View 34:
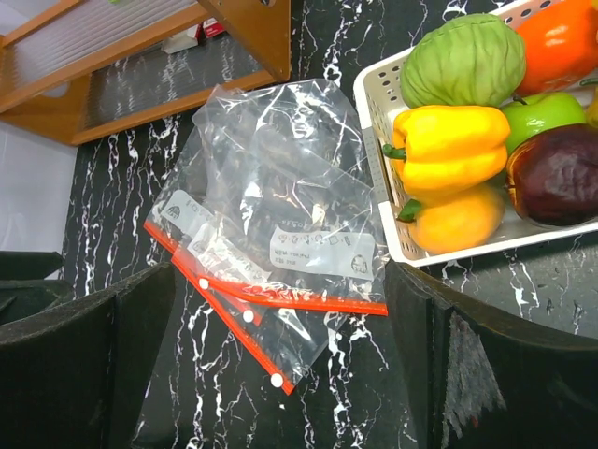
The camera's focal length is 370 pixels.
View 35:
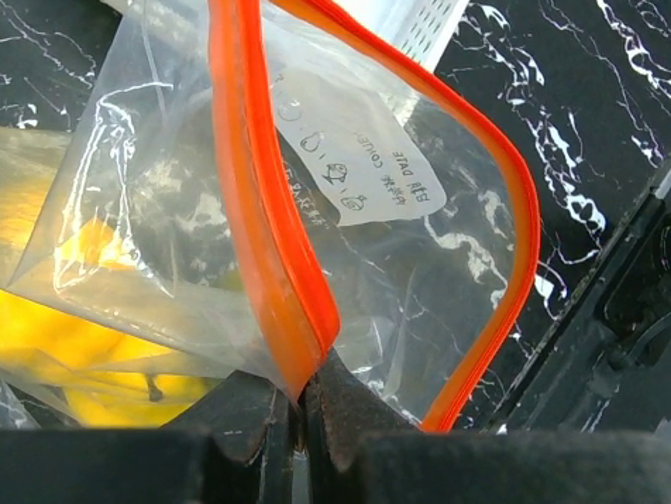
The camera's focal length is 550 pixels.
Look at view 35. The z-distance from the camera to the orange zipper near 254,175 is 9 cm.
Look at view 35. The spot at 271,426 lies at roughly 8 cm from the camera.
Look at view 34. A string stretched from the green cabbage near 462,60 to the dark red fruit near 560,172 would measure 11 cm.
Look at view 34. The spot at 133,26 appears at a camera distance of 46 cm.
